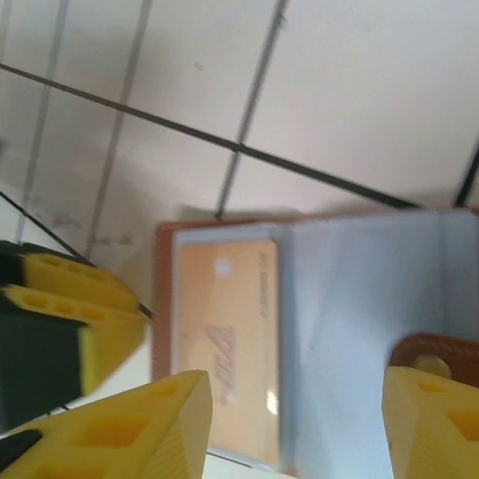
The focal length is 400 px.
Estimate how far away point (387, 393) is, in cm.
8.9
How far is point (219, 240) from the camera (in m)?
0.168
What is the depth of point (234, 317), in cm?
16.1
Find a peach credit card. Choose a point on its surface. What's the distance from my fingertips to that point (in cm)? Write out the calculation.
Where the fingertips would meet: pixel (296, 389), depth ≈ 9.3 cm
Peach credit card: pixel (227, 284), depth ≈ 16.4 cm
Forward = object depth − fingertip depth = 16.4 − 9.3 = 7.1 cm
Right of the fingertips ≈ -2.7 cm
Down from the fingertips ≈ -1.7 cm
Total distance = √(forward² + right² + down²) = √(7.1² + (-2.7)² + (-1.7)²) = 7.8 cm
